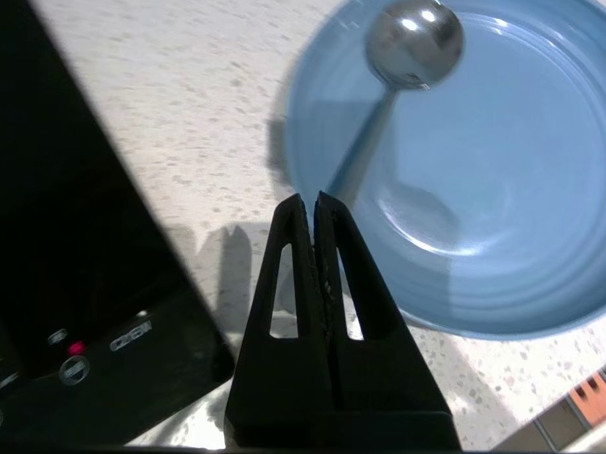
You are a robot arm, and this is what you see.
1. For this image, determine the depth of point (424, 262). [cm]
Approximately 21.9 cm
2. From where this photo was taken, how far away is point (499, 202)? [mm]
Approximately 229 mm
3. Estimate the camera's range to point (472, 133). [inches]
Approximately 9.3 in
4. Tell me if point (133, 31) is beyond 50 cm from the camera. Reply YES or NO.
NO
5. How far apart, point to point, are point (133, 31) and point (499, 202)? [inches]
Approximately 9.0 in
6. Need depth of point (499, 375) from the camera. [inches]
Approximately 8.5 in
